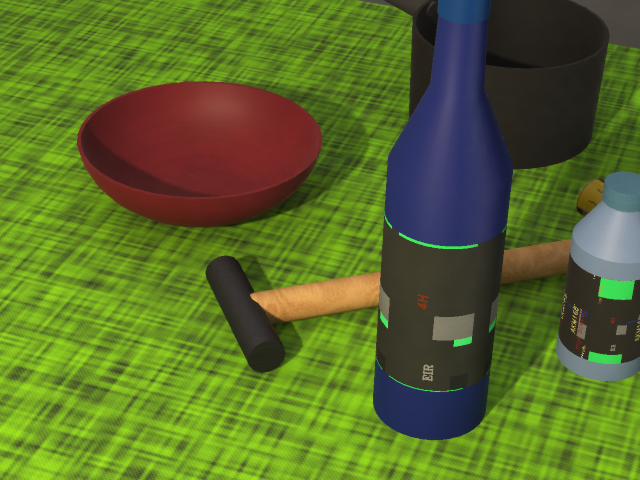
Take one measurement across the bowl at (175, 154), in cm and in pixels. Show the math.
Real size ≈ 18.8 cm
Opposite edges: (80, 154), (318, 154)
Apparent size = 318 - 80 = 238 px
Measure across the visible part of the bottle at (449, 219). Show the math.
Real size ≈ 7.5 cm
Opposite edges: (384, 215), (506, 223)
Apparent size = √((506 - 384)² + (223 - 215)²) = 122 px
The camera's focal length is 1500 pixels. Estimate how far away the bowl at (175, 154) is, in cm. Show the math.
Distance = focal length · real size / apparent size = 1500 · 18.8 / 238 = 118.5 cm
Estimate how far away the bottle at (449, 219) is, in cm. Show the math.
Distance = focal length · real size / apparent size = 1500 · 7.5 / 122 = 92.2 cm
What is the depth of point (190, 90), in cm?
127.6
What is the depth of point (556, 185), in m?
1.258
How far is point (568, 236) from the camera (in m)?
1.191
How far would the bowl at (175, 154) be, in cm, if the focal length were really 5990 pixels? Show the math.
Distance = focal length · real size / apparent size = 5990 · 18.8 / 238 = 473.2 cm
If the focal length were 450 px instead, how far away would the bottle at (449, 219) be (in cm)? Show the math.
Distance = focal length · real size / apparent size = 450 · 7.5 / 122 = 27.7 cm
